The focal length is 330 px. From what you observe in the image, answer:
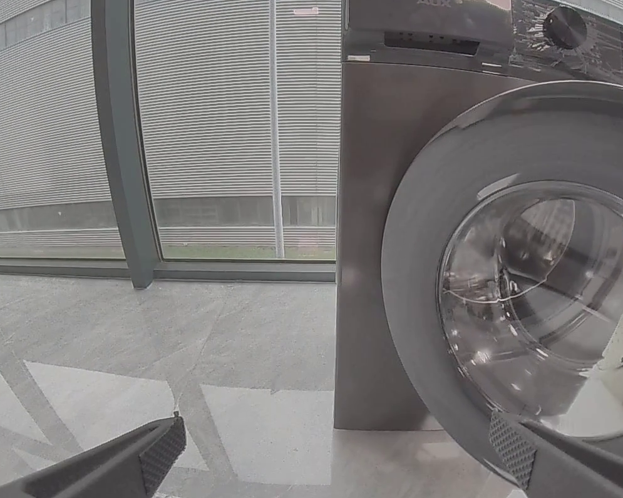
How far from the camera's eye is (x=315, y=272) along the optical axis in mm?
1281

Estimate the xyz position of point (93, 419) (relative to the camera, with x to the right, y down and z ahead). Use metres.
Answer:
(-0.554, 0.423, 0.675)

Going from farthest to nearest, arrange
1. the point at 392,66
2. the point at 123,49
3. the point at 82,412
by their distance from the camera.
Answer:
the point at 123,49 → the point at 82,412 → the point at 392,66

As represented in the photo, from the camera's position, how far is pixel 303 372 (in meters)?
0.850

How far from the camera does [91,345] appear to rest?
3.045ft

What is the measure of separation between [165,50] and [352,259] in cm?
109.4

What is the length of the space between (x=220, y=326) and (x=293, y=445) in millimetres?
504

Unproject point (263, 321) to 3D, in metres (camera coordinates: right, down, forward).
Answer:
(-0.161, 0.241, 1.062)

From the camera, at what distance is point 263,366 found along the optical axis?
2.865ft

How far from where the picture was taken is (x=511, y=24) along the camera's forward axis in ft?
1.038

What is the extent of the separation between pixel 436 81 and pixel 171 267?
1254mm

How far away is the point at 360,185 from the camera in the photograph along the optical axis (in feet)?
1.427

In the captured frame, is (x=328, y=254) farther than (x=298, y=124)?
Yes

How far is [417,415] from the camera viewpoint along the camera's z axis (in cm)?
62.0

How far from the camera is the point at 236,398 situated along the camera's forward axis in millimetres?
765

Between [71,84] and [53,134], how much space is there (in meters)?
0.232

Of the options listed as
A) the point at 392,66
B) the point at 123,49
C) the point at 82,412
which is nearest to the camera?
the point at 392,66

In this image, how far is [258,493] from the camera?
0.540 m

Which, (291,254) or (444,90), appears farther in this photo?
(291,254)

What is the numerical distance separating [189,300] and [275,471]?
0.758 metres

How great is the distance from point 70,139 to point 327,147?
3.496 feet

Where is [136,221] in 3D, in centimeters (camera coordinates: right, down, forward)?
(-68.6, -10.9, 119.5)

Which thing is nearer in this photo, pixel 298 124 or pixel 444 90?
pixel 444 90
